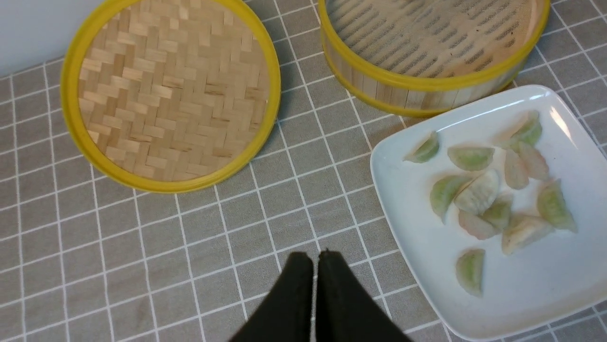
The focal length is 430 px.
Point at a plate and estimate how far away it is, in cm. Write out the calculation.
Pixel: (544, 283)
Endpoints: (464, 106), (547, 322)
Size in the image = √((547 − 464)² + (322 − 106)²) = 231 px
Real size ≈ 23.7 cm
Depth = focal length × real size ÷ size in the image = 430 × 23.7 ÷ 231 = 44.1 cm
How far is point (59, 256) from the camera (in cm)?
49.4
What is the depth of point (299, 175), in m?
0.500
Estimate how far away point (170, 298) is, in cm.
46.4
